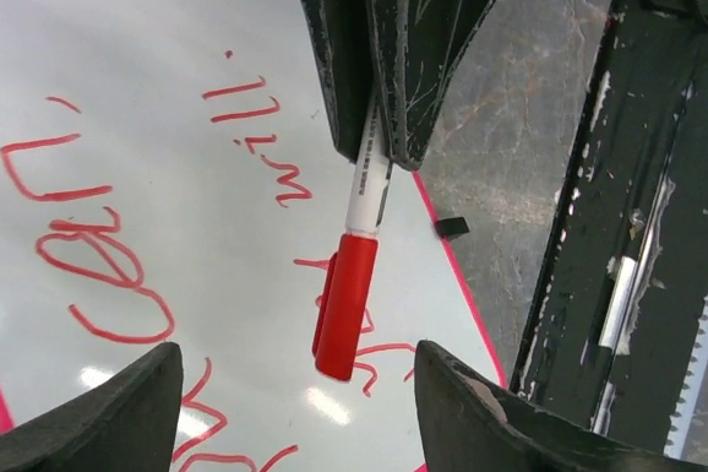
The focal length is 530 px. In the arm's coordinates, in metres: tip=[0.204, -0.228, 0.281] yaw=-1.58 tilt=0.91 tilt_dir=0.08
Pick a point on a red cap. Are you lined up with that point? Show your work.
Red cap: pixel (350, 267)
Spot straight below the gripper: (298, 351)
Gap right in the image ≈ 0.016 m
Gap up in the image ≈ 0.024 m
Image right, in the arm's axes = (cos(yaw), sin(yaw)) = (cos(-1.58), sin(-1.58)) = (-0.009, -1.000)
Image up, in the arm's axes = (-sin(yaw), cos(yaw)) = (1.000, -0.009)
Move = gap right · image right + gap up · image up = 0.016 · (-0.009, -1.000) + 0.024 · (1.000, -0.009) = (0.024, -0.016) m
New position = tip + move = (0.204, -0.228) + (0.024, -0.016) = (0.228, -0.244) m
Distance to move = √(0.024² + (-0.016)²) = 0.029 m
Lined up (within 0.02 m)? 0.029 ≥ 0.02, so no
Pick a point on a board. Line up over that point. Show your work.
Board: pixel (124, 174)
Spot straight below the gripper: (298, 351)
Gap right in the image ≈ -0.101 m
Gap up in the image ≈ 0.079 m
Image right, in the arm's axes = (cos(yaw), sin(yaw)) = (cos(-1.58), sin(-1.58)) = (-0.009, -1.000)
Image up, in the arm's axes = (-sin(yaw), cos(yaw)) = (1.000, -0.009)
Move = gap right · image right + gap up · image up = -0.101 · (-0.009, -1.000) + 0.079 · (1.000, -0.009) = (0.080, 0.100) m
New position = tip + move = (0.204, -0.228) + (0.080, 0.100) = (0.284, -0.128) m
Distance to move = √(0.080² + 0.100²) = 0.128 m
Lined up already (within 0.02 m)? 0.128 ≥ 0.02, so no
